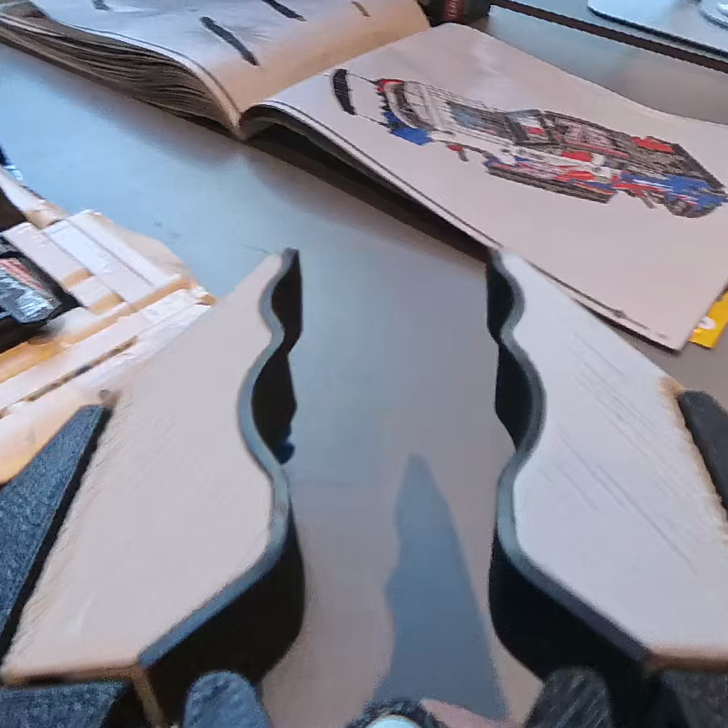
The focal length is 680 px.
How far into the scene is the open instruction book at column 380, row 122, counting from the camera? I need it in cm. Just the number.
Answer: 34.7
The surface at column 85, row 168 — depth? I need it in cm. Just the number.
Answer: 35.3
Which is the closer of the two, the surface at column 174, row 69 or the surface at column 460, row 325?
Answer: surface at column 460, row 325
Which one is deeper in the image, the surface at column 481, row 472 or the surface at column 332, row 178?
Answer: surface at column 332, row 178
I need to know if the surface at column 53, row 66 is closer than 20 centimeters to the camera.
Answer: No
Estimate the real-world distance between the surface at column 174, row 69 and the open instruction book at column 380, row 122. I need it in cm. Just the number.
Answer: 12.1
